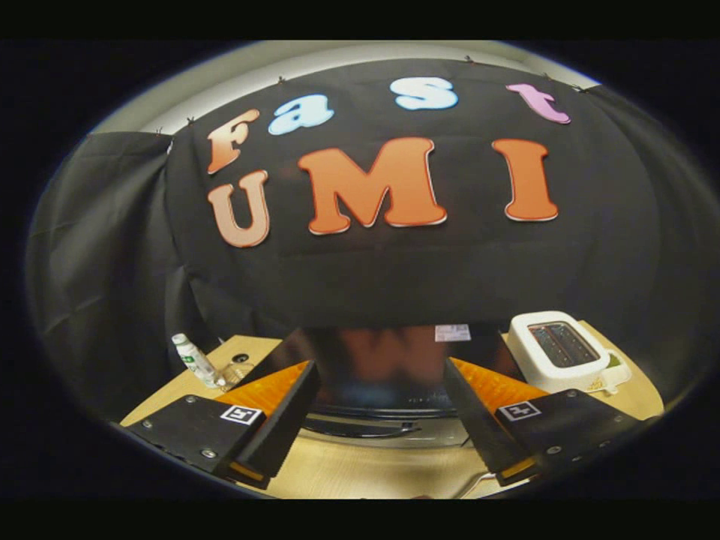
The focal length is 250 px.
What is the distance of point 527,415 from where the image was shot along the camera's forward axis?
0.204 ft

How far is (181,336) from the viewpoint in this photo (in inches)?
19.42

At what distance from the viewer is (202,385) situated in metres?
0.542

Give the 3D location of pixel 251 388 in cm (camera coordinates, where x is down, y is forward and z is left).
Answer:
(7.2, 11.0, 6.1)

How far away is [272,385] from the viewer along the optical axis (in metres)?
0.116

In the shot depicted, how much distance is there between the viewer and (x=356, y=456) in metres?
0.269

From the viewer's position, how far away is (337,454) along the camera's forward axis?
277 millimetres

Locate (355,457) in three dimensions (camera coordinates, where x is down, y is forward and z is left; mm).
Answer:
(325, 266, 16)

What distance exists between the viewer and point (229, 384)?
537 millimetres

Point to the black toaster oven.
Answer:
(381,375)

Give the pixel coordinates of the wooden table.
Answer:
(344, 469)

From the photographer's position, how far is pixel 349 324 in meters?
0.809

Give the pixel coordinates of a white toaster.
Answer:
(559,352)

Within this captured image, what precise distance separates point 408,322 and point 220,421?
717mm
